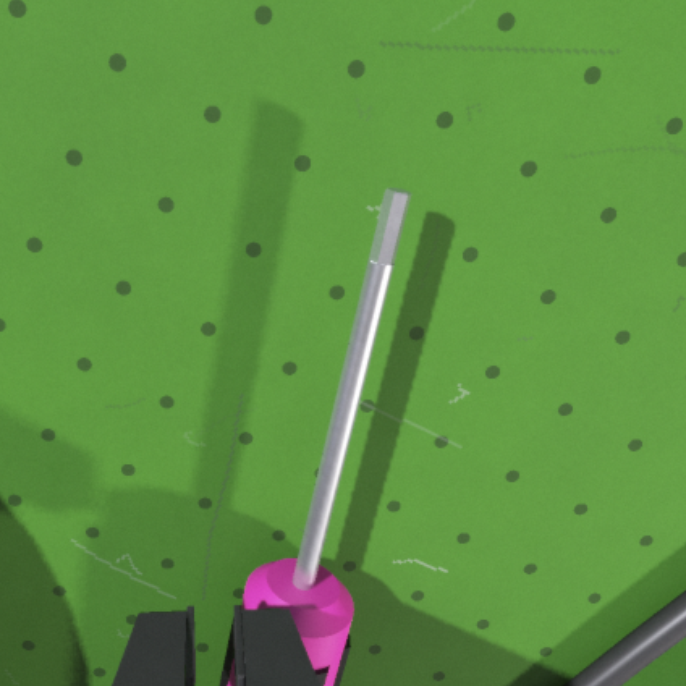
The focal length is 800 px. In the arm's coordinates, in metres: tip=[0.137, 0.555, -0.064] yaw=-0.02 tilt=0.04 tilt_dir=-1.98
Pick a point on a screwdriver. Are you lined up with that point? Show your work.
Screwdriver: pixel (301, 580)
Spot straight below the gripper: (214, 555)
Offset right in the picture ≈ 0.015 m
Offset up in the picture ≈ 0.004 m
Picture right, in the arm's axes = (cos(yaw), sin(yaw)) = (cos(-0.02), sin(-0.02)) = (1.000, -0.020)
Picture up, in the arm's axes = (-sin(yaw), cos(yaw)) = (0.020, 1.000)
Move = offset right × picture right + offset up × picture up = 0.015 × (1.000, -0.020) + 0.004 × (0.020, 1.000) = (0.015, 0.004) m
Target = tip + move = (0.137, 0.555) + (0.015, 0.004) = (0.152, 0.559) m
Length of the move = √(0.015² + 0.004²) = 0.016 m
Lined up (within 0.02 m)? 0.016 < 0.02, so yes
